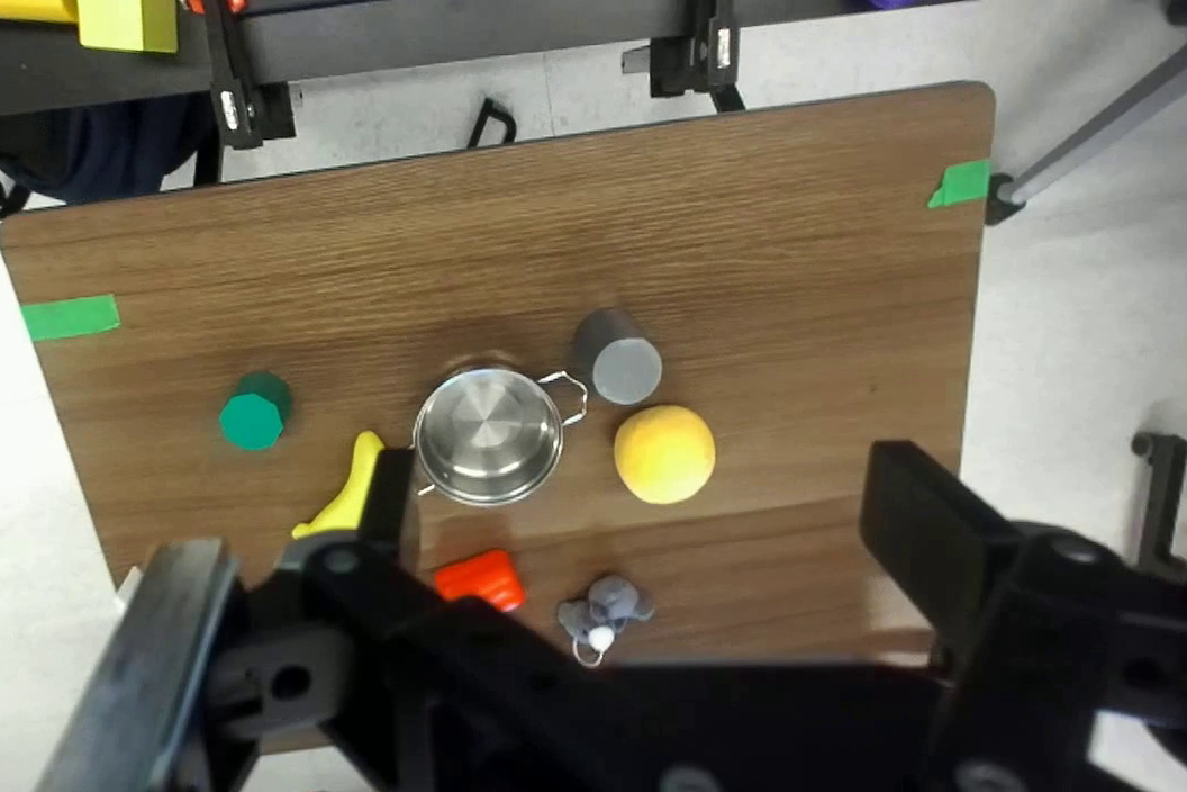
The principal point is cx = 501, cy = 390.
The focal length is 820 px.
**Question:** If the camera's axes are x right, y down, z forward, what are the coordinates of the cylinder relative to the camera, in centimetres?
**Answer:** 7.2, -1.8, 49.8

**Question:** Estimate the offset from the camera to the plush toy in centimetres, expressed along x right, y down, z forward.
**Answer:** 8.2, 15.6, 60.9

